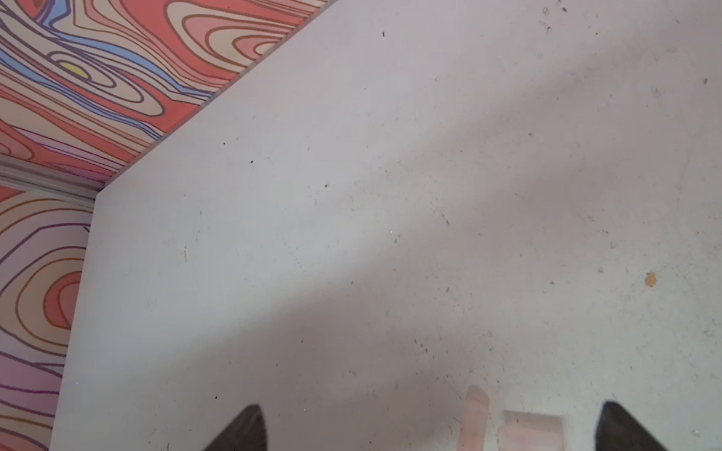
**Find the depth of the point at (399,386).**
12.0 inches

**For this photo, is the point at (50,273) or the point at (113,65) closer to the camera?**
the point at (113,65)

**Please identify which of the point at (616,286) and the point at (284,61) is nearest the camera.**
the point at (616,286)

**Tell me how far into the scene the point at (257,384) sits, measured from the camera.**
16.1 inches

**What's the depth of the point at (172,166) in this frame?**
25.4 inches

**Compute the norm of the vector from the point at (50,273) to the point at (399,386).**
28.4 inches

